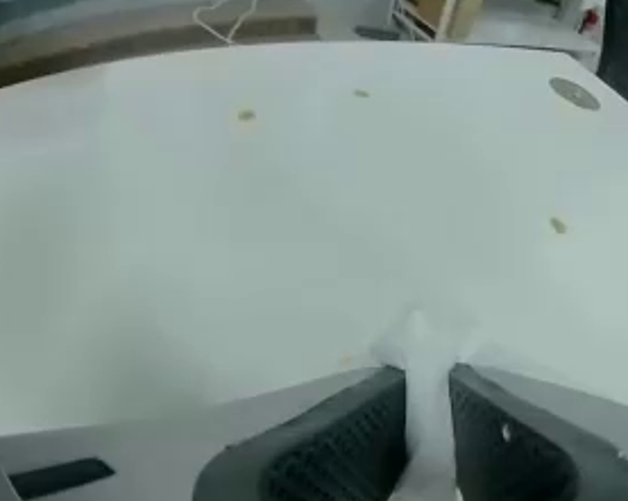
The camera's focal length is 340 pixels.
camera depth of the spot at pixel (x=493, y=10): 83.2 inches
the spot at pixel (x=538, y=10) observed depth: 92.0 inches
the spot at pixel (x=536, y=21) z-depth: 84.7 inches
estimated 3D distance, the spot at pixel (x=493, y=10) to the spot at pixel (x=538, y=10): 32.6 inches
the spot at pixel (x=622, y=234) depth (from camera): 5.8 inches
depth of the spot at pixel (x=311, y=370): 4.7 inches
